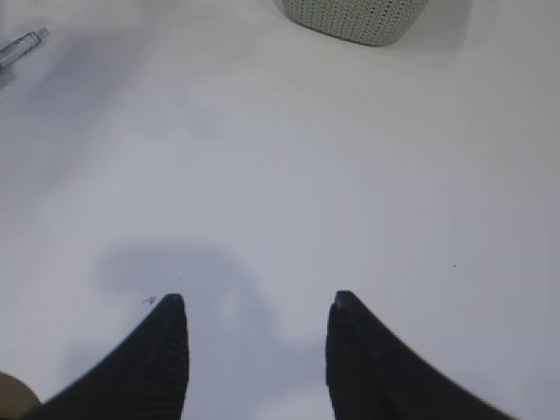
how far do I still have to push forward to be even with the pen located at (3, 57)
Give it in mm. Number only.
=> 323
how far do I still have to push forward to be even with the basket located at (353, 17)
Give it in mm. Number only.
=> 350
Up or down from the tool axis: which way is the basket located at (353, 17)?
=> up
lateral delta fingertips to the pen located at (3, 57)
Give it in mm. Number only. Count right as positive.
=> -209
